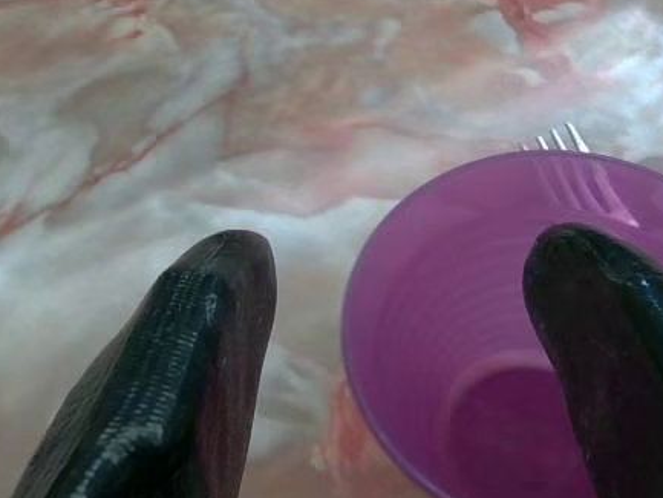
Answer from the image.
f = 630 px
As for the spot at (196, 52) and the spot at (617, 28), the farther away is the spot at (196, 52).
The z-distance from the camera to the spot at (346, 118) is 0.271 meters.
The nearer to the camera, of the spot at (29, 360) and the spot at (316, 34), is the spot at (29, 360).
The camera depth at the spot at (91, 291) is 0.249 meters.
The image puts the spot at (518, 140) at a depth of 0.242 meters.
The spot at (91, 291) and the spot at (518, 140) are 0.177 meters apart.
